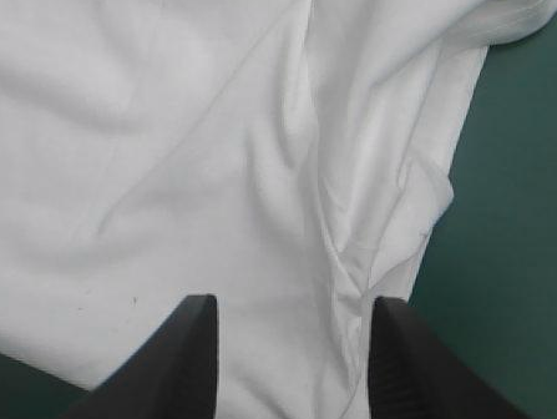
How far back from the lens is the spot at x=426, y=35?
The spot at x=426, y=35 has a depth from the camera of 23.7 centimetres.
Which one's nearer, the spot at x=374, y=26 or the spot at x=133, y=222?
Out of the spot at x=374, y=26 and the spot at x=133, y=222, closest to the camera is the spot at x=374, y=26.
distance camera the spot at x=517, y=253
The picture puts the spot at x=517, y=253 at a depth of 26.8 centimetres.
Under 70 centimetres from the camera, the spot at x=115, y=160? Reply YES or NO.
YES.
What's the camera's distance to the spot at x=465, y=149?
Along the camera's viewing axis, the spot at x=465, y=149 is 27.5 centimetres out.
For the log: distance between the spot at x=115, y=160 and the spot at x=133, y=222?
The actual distance between the spot at x=115, y=160 and the spot at x=133, y=222 is close to 3.3 centimetres.
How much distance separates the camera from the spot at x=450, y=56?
From the viewpoint of this photo, the spot at x=450, y=56 is 27.6 centimetres away.
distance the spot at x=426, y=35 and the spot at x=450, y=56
A string stretched from the spot at x=426, y=35 to the spot at x=450, y=56 would measure 4.4 centimetres.
